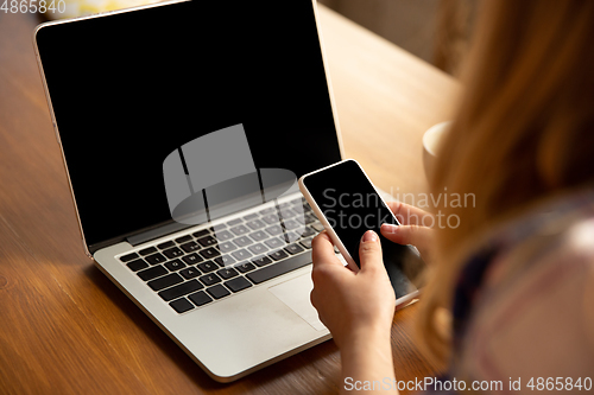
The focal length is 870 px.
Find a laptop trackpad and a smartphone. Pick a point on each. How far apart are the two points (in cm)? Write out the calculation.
Laptop trackpad: at (298, 299), depth ≈ 78.9 cm
Smartphone: at (358, 217), depth ≈ 80.6 cm
Offset in the image plane ≈ 9.2 cm
Depth offset = 80.6 − 78.9 = 1.7 cm
Total distance = √(offset in the image plane² + depth offset²) = √(9.2² + 1.7²) = 9.4 cm
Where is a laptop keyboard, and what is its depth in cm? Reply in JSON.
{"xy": [228, 255], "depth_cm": 82.8}
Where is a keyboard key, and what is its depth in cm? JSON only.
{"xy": [279, 268], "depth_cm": 82.1}
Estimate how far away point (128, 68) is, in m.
0.823
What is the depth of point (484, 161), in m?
0.561
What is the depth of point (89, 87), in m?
0.801
